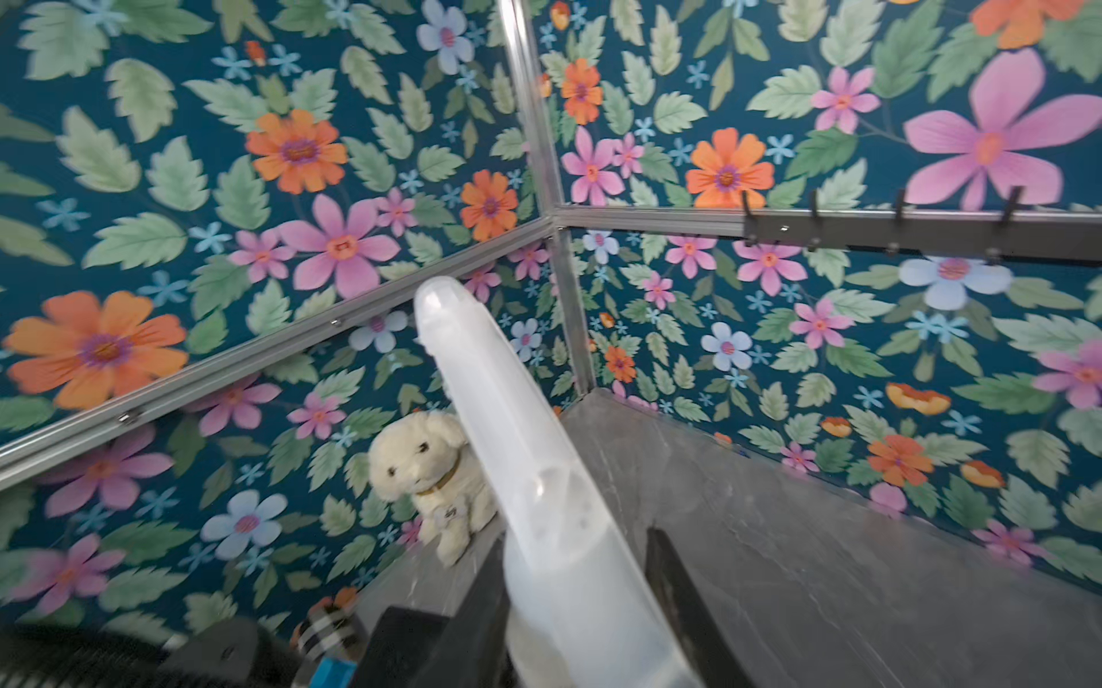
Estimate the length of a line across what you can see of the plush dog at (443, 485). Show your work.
Real span ≈ 22.3 cm
Edges: (387, 426), (483, 527)
Apparent span = √((483 − 387)² + (527 − 426)²) = 139 px
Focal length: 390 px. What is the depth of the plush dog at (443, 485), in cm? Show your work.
Distance from the camera = focal length × real span / apparent span = 390 × 22.3 / 139 = 62.6 cm
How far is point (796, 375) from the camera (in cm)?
59.7
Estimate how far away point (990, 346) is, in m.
0.427
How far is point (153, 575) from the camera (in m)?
0.473
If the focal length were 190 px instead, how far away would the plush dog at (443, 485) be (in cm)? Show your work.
Distance from the camera = focal length × real span / apparent span = 190 × 22.3 / 139 = 30.5 cm
